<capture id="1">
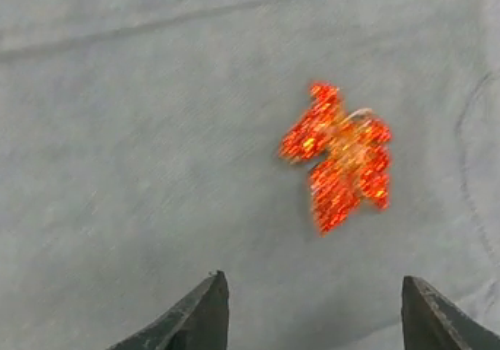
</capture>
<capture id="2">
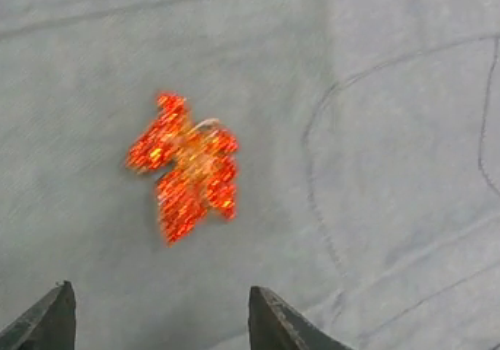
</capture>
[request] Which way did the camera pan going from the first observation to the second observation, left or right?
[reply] right
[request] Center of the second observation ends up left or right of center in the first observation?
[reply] right
